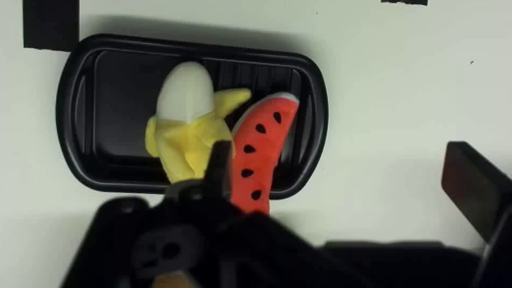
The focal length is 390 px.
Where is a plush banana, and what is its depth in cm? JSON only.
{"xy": [186, 126], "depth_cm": 34.9}
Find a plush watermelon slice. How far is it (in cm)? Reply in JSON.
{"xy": [262, 128], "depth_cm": 36.6}
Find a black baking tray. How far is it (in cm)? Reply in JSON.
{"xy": [117, 67], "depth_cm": 37.9}
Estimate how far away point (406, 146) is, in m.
0.441
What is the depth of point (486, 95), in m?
0.435
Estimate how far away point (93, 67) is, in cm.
37.1
